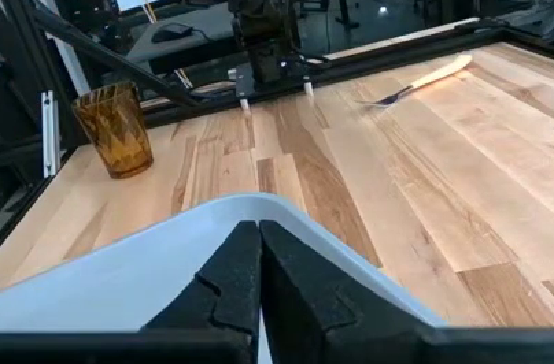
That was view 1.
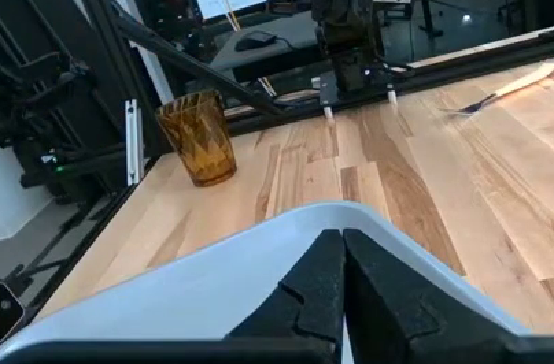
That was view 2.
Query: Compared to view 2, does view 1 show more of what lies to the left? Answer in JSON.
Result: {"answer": "no"}
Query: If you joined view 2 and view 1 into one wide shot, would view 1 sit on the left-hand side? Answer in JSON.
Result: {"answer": "no"}
